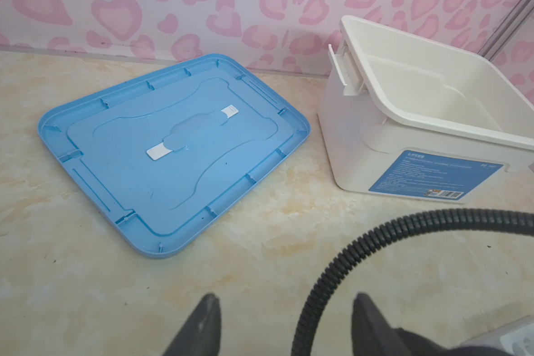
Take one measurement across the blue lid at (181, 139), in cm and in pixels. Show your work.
Actual size ≈ 24.7 cm
Edges: (129, 80), (236, 202)
Size in the image = √((236 - 129)² + (202 - 80)²) = 162 px
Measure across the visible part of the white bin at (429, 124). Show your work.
Actual size ≈ 28.3 cm
Edges: (418, 197), (463, 51)
Size in the image = √((463 - 418)² + (197 - 51)²) = 153 px
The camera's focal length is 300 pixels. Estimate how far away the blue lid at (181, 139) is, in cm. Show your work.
Distance = focal length × actual size / size in the image = 300 × 24.7 / 162 = 45.7 cm
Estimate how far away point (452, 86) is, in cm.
60.9
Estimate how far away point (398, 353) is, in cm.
6.8
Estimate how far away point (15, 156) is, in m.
0.351
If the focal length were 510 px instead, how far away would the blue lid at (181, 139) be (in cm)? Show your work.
Distance = focal length × actual size / size in the image = 510 × 24.7 / 162 = 77.8 cm
